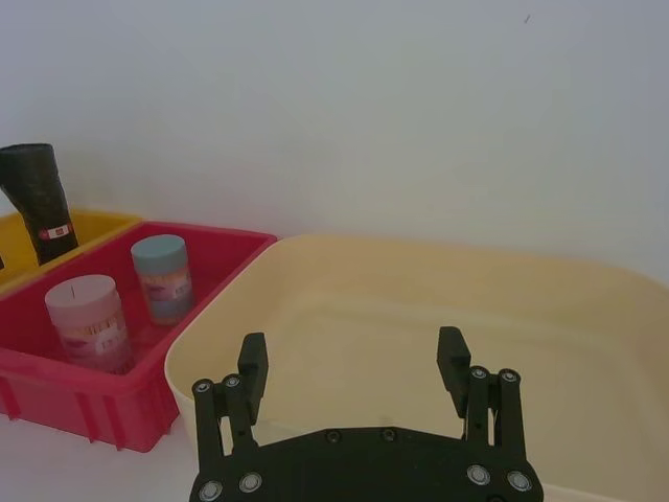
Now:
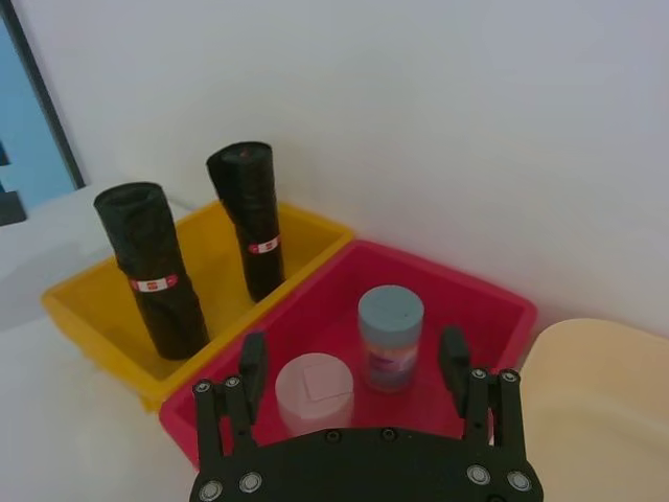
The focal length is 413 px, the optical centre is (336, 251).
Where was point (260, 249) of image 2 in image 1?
[51, 235]
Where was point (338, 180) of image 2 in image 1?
[123, 177]
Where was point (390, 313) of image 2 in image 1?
[157, 248]
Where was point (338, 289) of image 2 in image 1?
[129, 260]
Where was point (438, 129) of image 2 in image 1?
[184, 119]
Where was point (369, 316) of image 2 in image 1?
[139, 251]
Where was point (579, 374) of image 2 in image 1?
[313, 279]
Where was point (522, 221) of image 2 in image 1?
[255, 177]
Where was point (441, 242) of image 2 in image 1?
[210, 210]
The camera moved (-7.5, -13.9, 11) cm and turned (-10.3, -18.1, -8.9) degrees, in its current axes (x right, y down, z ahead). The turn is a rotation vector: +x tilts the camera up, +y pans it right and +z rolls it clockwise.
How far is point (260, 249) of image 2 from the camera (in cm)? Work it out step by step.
Same point in image 1: (51, 235)
Lens distortion: small
With the camera's turn undone = (51, 235) rotated by (10.3, 18.1, 8.9) degrees = (218, 137)
Parallax in y = 137 - 249 = -112 px
Pixels from centre = 137 - 251 = -114 px
Depth = (focal length · move down - pixels from centre · move ahead) / parallax = (413 · (-13.9) - (-114) · 11) / (-112) = (-5740.7 - (-1254)) / (-112) = -4486.7 / (-112) = 40.1 cm
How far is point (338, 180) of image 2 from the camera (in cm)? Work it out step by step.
Same point in image 1: (123, 177)
Lens distortion: small
With the camera's turn undone = (123, 177) rotated by (10.3, 18.1, 8.9) degrees = (281, 87)
Parallax in y = 87 - 180 = -93 px
Pixels from centre = 87 - 251 = -164 px
Depth = (focal length · move down - pixels from centre · move ahead) / parallax = (413 · (-13.9) - (-164) · 11) / (-93) = (-5740.7 - (-1804)) / (-93) = -3936.7 / (-93) = 42.3 cm
